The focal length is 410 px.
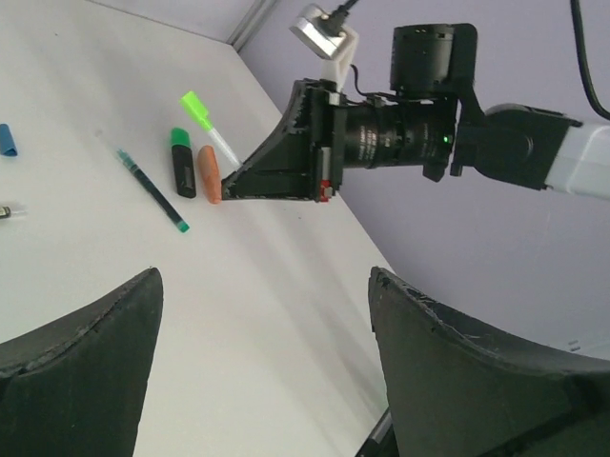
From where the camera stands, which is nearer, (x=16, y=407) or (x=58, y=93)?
(x=16, y=407)

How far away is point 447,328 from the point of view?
0.303 feet

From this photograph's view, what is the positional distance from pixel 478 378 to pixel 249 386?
0.344 meters

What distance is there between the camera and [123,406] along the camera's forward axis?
0.105m

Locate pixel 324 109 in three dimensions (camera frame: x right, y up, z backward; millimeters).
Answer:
(15, 97, -338)

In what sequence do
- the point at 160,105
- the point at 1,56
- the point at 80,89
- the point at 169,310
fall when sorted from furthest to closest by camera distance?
the point at 160,105 > the point at 80,89 > the point at 1,56 > the point at 169,310

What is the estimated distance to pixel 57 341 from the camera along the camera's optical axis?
0.079 meters

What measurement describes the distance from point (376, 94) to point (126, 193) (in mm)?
268

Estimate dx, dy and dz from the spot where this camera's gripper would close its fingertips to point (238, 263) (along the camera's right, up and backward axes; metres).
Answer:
(-0.064, -0.023, -0.327)

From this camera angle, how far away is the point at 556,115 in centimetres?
32.3

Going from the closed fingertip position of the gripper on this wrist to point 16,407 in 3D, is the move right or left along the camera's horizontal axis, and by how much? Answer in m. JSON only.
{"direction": "left", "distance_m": 0.030}

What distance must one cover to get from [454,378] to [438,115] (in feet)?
1.015

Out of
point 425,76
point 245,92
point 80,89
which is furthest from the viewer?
point 245,92

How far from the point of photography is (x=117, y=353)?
101 millimetres

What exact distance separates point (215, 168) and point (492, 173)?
12.44 inches

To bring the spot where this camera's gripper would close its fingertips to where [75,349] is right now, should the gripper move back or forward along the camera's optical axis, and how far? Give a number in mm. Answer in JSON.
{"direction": "back", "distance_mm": 70}

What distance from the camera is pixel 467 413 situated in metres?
0.079

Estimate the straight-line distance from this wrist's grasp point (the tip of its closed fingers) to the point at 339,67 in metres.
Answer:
0.241

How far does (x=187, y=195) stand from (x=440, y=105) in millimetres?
287

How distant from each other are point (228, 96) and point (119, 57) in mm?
201

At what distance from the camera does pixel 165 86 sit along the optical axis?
1.928 feet

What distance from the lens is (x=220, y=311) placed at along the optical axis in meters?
0.413

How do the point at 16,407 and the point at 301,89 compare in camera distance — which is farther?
the point at 301,89

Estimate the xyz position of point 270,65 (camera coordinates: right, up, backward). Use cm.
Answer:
(-7.6, 34.9, -87.1)

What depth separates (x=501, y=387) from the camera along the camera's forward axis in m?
0.067

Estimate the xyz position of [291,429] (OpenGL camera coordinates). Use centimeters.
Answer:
(-1.4, -19.3, -39.0)

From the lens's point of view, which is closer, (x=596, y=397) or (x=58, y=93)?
(x=596, y=397)
